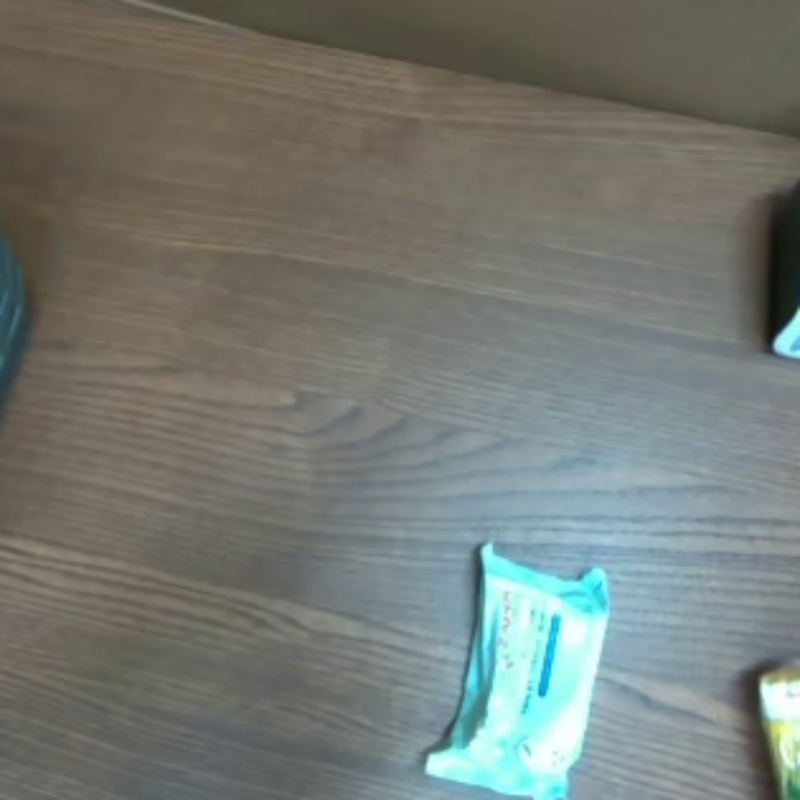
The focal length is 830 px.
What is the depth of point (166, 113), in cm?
57.6
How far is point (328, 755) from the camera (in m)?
0.454
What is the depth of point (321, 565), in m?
0.484
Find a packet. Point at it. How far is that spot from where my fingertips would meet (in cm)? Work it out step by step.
Where the fingertips would meet: pixel (385, 661), depth ≈ 9.5 cm
Packet: pixel (509, 755), depth ≈ 42.9 cm
Ahead = object depth - fingertip depth = 42.9 - 9.5 = 33.4 cm
Right of the fingertips ≈ 6.1 cm
Down from the fingertips ≈ 16.8 cm
Total distance = √(ahead² + right² + down²) = √(33.4² + 6.1² + 16.8²) = 37.9 cm
